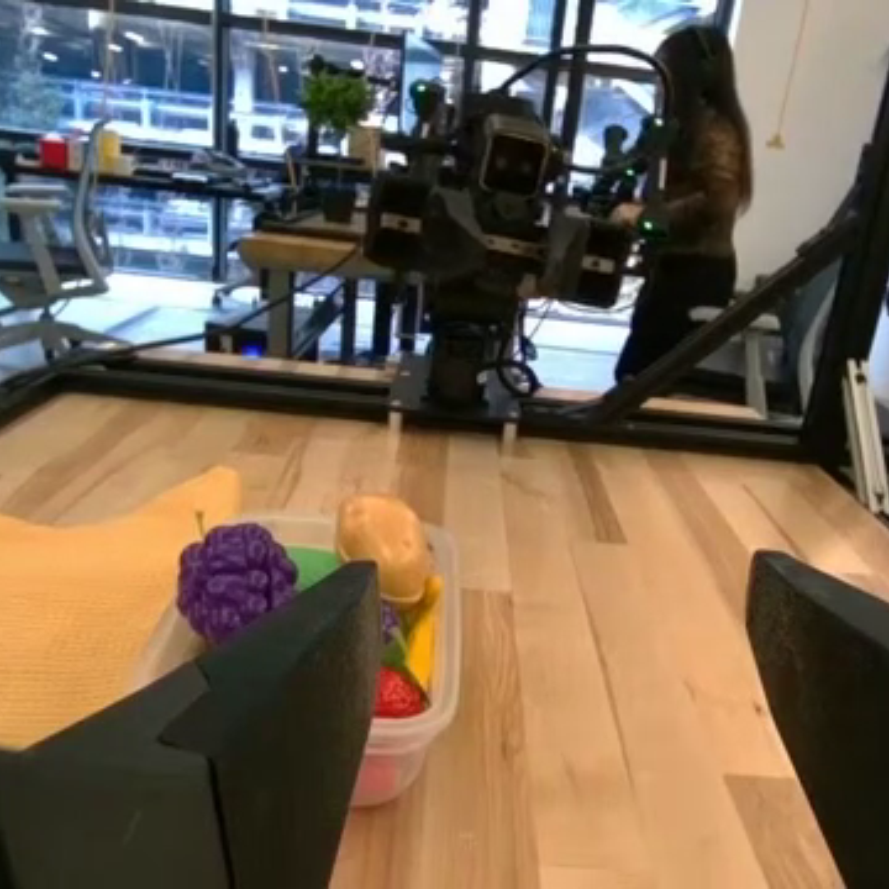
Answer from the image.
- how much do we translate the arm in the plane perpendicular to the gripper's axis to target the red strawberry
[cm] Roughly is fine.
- left: 4 cm; down: 13 cm
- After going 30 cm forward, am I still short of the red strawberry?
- no
